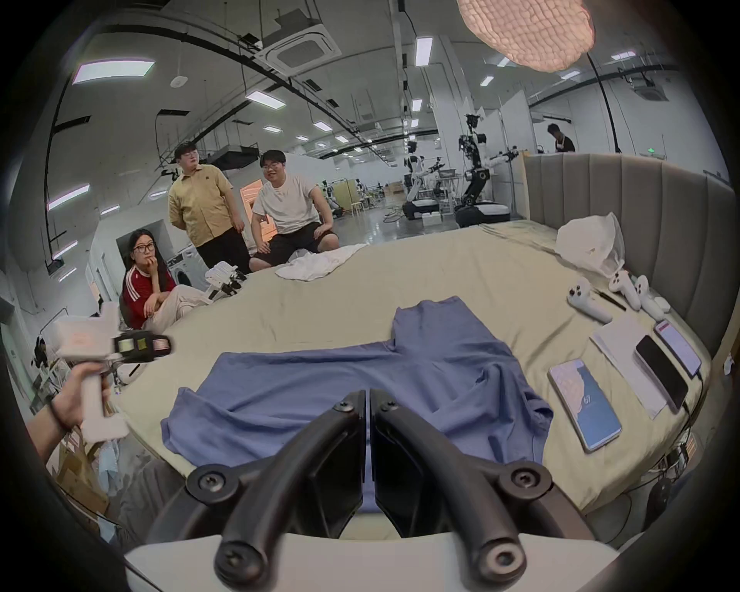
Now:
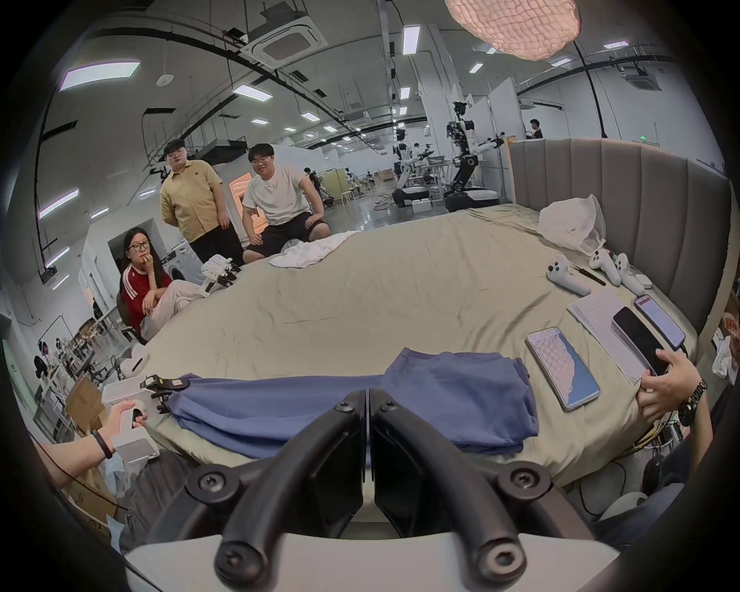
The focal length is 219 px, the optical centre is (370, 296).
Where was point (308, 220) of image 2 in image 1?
[317, 230]
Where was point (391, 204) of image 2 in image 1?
[400, 216]
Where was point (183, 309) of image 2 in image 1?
[185, 315]
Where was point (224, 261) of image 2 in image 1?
[229, 268]
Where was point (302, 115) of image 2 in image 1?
[315, 124]
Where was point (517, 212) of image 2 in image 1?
[532, 229]
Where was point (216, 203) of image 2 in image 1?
[227, 207]
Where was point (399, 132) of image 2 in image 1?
[410, 144]
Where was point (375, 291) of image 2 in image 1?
[386, 312]
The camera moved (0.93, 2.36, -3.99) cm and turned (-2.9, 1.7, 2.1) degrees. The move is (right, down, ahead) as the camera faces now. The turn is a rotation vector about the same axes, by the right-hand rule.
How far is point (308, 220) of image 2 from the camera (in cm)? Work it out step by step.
Match in image 1: (317, 230)
Lens distortion: small
Corrected for the turn = (317, 230) rotated by (2.9, -1.7, -2.1) degrees = (306, 219)
Disparity in x = 306 - 308 = -2 px, too small to triangulate
Depth by eye ≈ 152.2 cm
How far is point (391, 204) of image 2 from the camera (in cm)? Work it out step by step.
Match in image 1: (400, 216)
Lens distortion: small
Corrected for the turn = (400, 216) rotated by (2.9, -1.7, -2.1) degrees = (391, 203)
Disparity in y = 203 - 204 = -1 px, too small to triangulate
Depth by eye ≈ 451.4 cm
